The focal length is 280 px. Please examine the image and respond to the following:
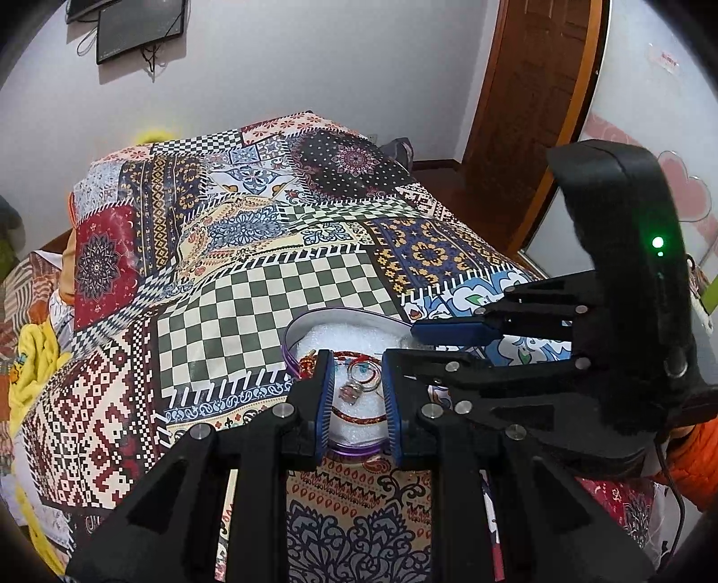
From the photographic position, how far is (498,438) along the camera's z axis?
0.066 metres

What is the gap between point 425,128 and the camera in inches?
64.91

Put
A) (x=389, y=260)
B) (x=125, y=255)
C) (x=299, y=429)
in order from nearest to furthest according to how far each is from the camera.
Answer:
(x=299, y=429) < (x=389, y=260) < (x=125, y=255)

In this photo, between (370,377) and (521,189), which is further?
(521,189)

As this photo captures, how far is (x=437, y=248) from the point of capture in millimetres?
313

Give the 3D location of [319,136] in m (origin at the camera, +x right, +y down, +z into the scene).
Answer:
(-0.097, -0.370, 0.589)

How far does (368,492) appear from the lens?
0.129 m

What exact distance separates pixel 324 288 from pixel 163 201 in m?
0.397

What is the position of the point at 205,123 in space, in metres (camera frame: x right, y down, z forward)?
(-0.711, -0.765, 0.955)

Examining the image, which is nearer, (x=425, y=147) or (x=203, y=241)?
(x=203, y=241)

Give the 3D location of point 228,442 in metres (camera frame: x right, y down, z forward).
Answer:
(-0.039, 0.045, 0.065)

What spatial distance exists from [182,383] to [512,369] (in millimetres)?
202

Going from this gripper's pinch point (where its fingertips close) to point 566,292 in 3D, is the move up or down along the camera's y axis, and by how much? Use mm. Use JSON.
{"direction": "up", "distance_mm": 33}

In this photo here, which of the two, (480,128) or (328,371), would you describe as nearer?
(328,371)

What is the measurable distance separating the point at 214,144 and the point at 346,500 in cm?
73.6

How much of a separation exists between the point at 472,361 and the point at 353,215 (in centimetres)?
25.1

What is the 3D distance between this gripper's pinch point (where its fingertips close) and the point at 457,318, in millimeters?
67

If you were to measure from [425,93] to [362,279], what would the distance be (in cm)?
176.1

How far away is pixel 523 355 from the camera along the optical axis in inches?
7.91

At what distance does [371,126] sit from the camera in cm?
145.3

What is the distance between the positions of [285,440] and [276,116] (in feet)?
4.751

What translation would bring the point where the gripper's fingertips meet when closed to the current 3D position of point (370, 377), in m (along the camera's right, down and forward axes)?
(0.007, 0.021, 0.037)

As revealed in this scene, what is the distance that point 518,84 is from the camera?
1.202 metres

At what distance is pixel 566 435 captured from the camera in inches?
2.40

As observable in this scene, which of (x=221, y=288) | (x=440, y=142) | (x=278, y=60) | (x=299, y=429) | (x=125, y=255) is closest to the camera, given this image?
(x=299, y=429)

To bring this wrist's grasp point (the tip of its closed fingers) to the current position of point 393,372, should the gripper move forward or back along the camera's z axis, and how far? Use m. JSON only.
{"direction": "back", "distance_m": 0.027}

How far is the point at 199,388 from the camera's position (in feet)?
0.531
